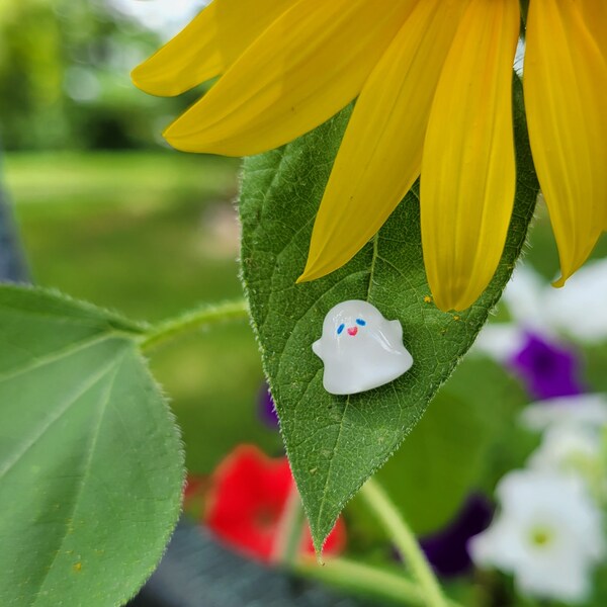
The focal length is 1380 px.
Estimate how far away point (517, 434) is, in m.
0.623
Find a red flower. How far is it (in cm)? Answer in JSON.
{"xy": [256, 505], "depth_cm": 53.7}
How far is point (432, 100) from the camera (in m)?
0.265
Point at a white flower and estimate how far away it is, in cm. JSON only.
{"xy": [543, 535], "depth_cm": 49.2}
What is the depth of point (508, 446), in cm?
61.7
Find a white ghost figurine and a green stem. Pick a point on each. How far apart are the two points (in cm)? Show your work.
White ghost figurine: at (360, 349), depth: about 26.6 cm
Green stem: at (193, 322), depth: about 32.9 cm
Offset in the image plane: about 3.7 cm
Depth offset = 32.9 - 26.6 = 6.3 cm
Total distance = sqrt(offset in the image plane^2 + depth offset^2) = sqrt(3.7^2 + 6.3^2) = 7.3 cm
